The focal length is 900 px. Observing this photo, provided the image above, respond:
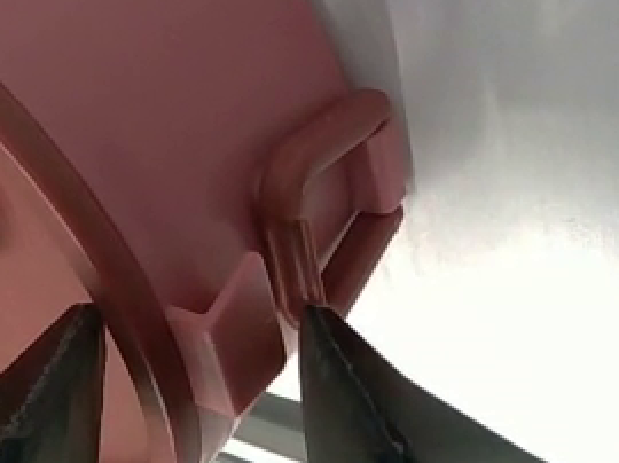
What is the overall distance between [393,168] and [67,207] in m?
0.071

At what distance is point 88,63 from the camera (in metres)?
0.124

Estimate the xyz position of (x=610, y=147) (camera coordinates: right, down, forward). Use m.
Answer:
(0.049, -0.014, 0.153)

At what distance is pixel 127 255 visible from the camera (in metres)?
0.122

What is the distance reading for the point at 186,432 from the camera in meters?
0.141

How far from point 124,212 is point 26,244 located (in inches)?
1.27

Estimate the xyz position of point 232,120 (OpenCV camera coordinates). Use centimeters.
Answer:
(-1.2, -1.7, 14.0)

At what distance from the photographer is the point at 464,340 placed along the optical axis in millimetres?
201

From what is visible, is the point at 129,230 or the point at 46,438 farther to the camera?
the point at 129,230

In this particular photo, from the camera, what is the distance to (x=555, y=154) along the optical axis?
6.27 inches

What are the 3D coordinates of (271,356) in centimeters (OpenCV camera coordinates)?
(-0.6, 2.0, 14.3)

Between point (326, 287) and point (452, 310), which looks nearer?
point (326, 287)

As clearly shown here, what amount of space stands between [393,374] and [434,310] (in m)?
0.090

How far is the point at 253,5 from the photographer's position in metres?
0.148

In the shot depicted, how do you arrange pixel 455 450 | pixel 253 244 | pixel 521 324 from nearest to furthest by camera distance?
pixel 455 450 < pixel 253 244 < pixel 521 324

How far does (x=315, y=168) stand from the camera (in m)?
0.142

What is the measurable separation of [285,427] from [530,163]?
131mm

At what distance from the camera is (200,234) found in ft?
0.433

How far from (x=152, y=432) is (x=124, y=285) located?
0.030m

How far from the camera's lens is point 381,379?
109 millimetres

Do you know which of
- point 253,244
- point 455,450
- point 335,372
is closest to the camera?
point 455,450

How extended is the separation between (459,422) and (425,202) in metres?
0.089

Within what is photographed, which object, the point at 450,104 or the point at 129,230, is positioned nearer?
the point at 129,230
